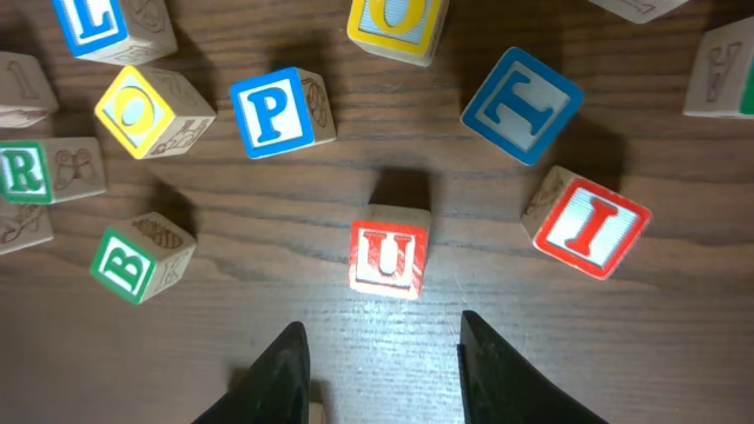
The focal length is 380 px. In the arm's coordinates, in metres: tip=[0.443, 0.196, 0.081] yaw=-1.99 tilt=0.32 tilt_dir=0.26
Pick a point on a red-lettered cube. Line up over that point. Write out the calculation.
Red-lettered cube: pixel (391, 233)
Going straight down, the gripper lands at: (404, 272)
Error right in the image ≈ -0.005 m
Error up in the image ≈ 0.015 m
Image right, in the arm's axes = (cos(yaw), sin(yaw)) = (cos(-1.99), sin(-1.99)) = (-0.407, -0.913)
Image up, in the arm's axes = (-sin(yaw), cos(yaw)) = (0.913, -0.407)
Move = error right × image right + error up × image up = -0.005 × (-0.407, -0.913) + 0.015 × (0.913, -0.407) = (0.016, -0.002) m
Goal = tip + move = (0.443, 0.196) + (0.016, -0.002) = (0.459, 0.194) m
Length of the move = √(0.016² + (-0.002)²) = 0.016 m
Lined up already (within 0.02 m)? 0.016 < 0.02, so yes
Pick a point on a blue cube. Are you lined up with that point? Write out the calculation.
Blue cube: pixel (522, 107)
Going straight down, the gripper lands at: (404, 272)
Error right in the image ≈ 0.040 m
Error up in the image ≈ 0.063 m
Image right, in the arm's axes = (cos(yaw), sin(yaw)) = (cos(-1.99), sin(-1.99)) = (-0.407, -0.913)
Image up, in the arm's axes = (-sin(yaw), cos(yaw)) = (0.913, -0.407)
Move = error right × image right + error up × image up = 0.040 × (-0.407, -0.913) + 0.063 × (0.913, -0.407) = (0.041, -0.062) m
Goal = tip + move = (0.443, 0.196) + (0.041, -0.062) = (0.484, 0.134) m
Length of the move = √(0.041² + (-0.062)²) = 0.074 m
Lined up (within 0.02 m)? 0.074 ≥ 0.02, so no
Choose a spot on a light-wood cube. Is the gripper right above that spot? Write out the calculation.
Light-wood cube: pixel (153, 111)
Going straight down, the gripper lands at: (404, 272)
Error right in the image ≈ -0.106 m
Error up in the image ≈ 0.062 m
Image right, in the arm's axes = (cos(yaw), sin(yaw)) = (cos(-1.99), sin(-1.99)) = (-0.407, -0.913)
Image up, in the arm's axes = (-sin(yaw), cos(yaw)) = (0.913, -0.407)
Move = error right × image right + error up × image up = -0.106 × (-0.407, -0.913) + 0.062 × (0.913, -0.407) = (0.100, 0.072) m
Goal = tip + move = (0.443, 0.196) + (0.100, 0.072) = (0.543, 0.268) m
Length of the move = √(0.100² + 0.072²) = 0.123 m
Lined up (within 0.02 m)? 0.123 ≥ 0.02, so no
